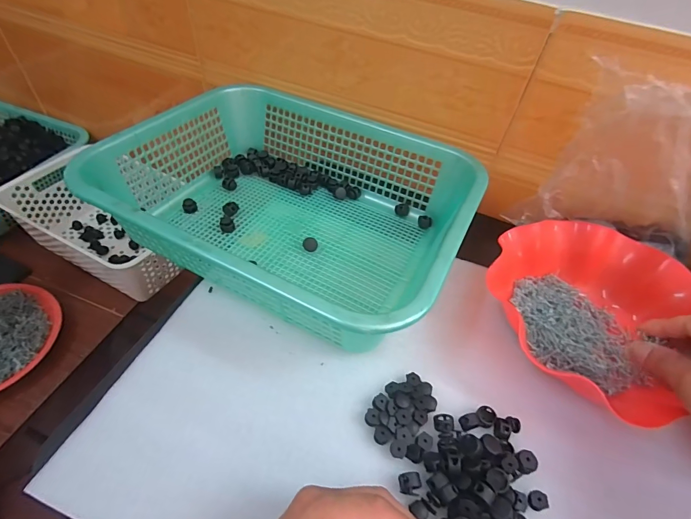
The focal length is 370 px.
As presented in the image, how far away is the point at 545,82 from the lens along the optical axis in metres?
0.409

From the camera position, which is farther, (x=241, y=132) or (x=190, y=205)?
(x=241, y=132)

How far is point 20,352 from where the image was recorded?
53.4 centimetres

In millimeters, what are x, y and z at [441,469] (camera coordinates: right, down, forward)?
(76, 165, 296)

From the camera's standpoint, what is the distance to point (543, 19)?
368mm

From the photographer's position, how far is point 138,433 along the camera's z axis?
0.298m

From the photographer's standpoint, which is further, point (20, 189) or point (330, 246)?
point (20, 189)

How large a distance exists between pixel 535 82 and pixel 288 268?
0.344 metres

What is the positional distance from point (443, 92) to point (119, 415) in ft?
1.555

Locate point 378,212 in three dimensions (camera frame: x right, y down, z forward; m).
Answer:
(0.045, -0.064, 0.509)

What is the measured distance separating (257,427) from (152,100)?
75.3 cm

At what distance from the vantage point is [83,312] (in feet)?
1.987

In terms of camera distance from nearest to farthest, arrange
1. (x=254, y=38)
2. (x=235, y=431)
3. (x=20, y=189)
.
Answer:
(x=235, y=431), (x=254, y=38), (x=20, y=189)

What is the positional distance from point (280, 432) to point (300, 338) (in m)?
0.091

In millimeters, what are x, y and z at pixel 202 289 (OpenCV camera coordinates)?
(-153, 33, 400)

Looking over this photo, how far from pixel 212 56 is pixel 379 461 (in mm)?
566

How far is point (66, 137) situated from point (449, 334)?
93.1 cm

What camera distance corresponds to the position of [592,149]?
0.403 metres

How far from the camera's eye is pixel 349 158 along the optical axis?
0.525 metres

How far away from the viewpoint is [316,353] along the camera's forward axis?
370 mm

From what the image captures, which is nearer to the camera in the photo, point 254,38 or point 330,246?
point 330,246

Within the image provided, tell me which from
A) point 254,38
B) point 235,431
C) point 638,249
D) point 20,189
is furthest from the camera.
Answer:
point 20,189

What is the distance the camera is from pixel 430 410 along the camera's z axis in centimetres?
33.3
